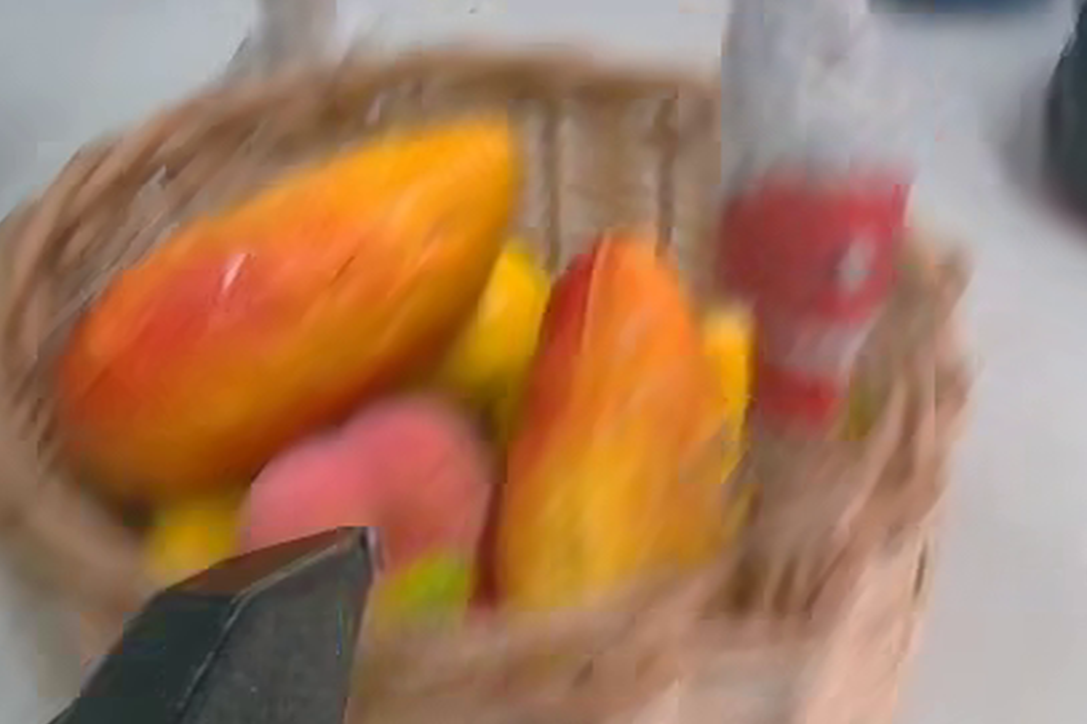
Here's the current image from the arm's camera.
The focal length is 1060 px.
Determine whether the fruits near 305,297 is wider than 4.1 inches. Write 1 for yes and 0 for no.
0
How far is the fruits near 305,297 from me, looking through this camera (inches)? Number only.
8.0
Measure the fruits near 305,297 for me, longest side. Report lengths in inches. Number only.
4.3
